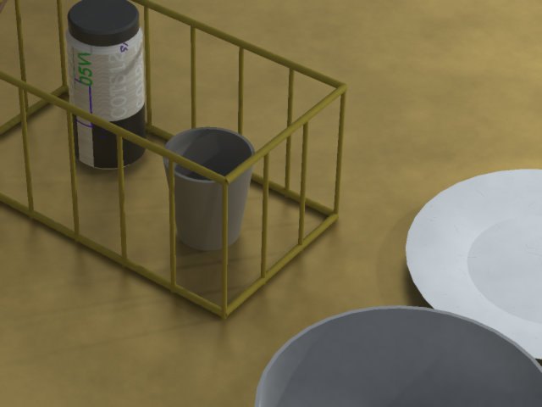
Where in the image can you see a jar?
(106,79)

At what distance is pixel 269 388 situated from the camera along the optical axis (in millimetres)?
1087

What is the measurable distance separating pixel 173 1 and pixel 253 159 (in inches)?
18.59

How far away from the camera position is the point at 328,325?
1.116 m

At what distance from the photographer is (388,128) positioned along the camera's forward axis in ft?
4.882

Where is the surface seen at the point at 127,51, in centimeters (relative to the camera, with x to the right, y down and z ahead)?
(-11.9, -12.6, 135.5)

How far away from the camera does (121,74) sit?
136.5 cm

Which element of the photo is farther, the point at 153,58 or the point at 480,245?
the point at 153,58

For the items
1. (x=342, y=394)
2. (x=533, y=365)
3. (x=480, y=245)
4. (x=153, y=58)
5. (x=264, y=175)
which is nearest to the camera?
(x=533, y=365)

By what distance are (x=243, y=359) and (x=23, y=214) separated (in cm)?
25.4

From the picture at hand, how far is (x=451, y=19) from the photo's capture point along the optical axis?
1.635m

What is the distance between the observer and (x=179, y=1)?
1651 millimetres

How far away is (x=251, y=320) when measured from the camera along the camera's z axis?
1283 mm

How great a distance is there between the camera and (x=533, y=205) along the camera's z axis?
54.80 inches

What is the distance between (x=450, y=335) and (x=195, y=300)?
9.65 inches

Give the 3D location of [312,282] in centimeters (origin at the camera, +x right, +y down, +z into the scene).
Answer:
(3.3, 6.4, 131.9)

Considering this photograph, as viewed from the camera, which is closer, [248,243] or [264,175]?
[264,175]

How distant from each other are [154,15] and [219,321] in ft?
1.484
